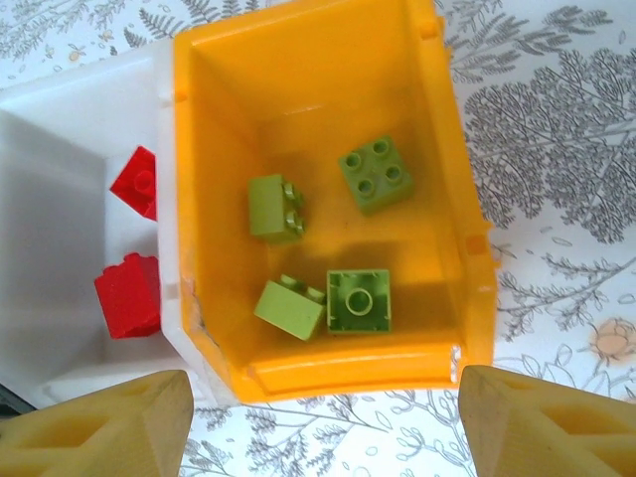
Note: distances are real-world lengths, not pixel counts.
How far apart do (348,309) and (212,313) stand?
0.224ft

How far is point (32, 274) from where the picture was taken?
216mm

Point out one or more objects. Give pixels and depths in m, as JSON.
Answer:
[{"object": "orange bin", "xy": [298, 70], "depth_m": 0.205}]

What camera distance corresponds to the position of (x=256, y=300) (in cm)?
20.8

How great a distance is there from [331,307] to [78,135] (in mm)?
194

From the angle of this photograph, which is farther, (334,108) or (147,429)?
(334,108)

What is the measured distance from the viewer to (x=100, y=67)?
19.6cm

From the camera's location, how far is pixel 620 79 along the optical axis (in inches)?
8.10

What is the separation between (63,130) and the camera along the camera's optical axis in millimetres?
237

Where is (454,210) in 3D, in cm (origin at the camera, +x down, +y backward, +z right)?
(-1.0, -14.0, 4.8)

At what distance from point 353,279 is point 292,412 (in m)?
0.086

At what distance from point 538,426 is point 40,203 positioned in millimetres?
266

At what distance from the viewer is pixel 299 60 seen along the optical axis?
0.197 m

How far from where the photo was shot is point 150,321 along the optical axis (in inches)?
8.63

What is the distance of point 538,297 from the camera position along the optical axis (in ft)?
0.648

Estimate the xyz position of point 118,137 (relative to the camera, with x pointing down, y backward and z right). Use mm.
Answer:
(-66, -252, -133)

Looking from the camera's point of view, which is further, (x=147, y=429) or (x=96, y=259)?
(x=96, y=259)

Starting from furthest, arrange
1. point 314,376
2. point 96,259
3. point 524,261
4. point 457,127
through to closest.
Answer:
point 96,259 → point 524,261 → point 314,376 → point 457,127
